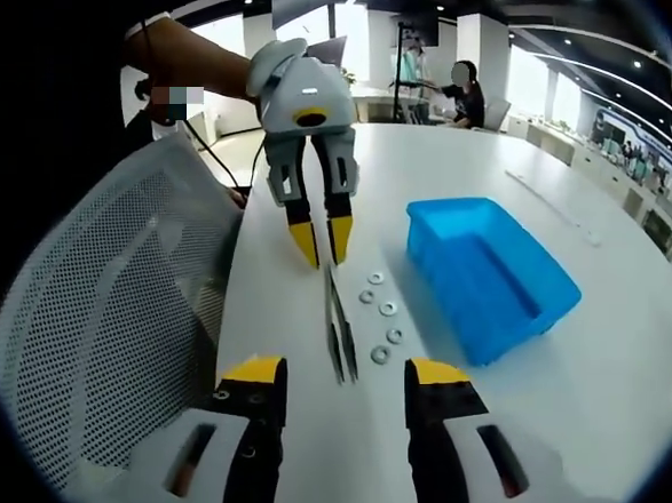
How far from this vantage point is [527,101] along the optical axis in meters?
2.50

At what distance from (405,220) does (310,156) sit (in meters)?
0.31

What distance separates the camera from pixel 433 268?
20.8cm

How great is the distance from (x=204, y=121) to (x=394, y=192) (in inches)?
165.69

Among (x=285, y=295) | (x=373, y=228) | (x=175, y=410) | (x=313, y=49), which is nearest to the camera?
(x=175, y=410)

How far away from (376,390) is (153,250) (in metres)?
0.23

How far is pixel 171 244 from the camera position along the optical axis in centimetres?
21.0

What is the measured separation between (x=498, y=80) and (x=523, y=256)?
4517 mm

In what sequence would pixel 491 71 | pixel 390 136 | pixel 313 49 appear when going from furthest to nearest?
1. pixel 491 71
2. pixel 313 49
3. pixel 390 136

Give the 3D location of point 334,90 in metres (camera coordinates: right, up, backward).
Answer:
(-0.002, 0.110, -0.140)

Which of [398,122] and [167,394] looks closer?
[167,394]

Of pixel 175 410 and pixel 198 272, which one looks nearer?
pixel 175 410

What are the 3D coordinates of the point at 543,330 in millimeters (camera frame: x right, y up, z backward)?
(185, -72, -150)

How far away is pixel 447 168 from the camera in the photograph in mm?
448

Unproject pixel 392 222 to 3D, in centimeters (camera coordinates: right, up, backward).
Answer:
(7.1, 3.7, -30.3)

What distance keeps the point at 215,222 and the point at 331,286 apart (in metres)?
0.18

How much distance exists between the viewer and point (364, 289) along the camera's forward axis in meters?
0.22

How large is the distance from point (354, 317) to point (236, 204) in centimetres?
25.7

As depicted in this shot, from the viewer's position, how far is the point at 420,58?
1513mm

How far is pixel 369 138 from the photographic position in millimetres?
615

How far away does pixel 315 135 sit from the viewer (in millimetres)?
203

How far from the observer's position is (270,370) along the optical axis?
9.2cm

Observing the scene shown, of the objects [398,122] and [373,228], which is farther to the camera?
[398,122]
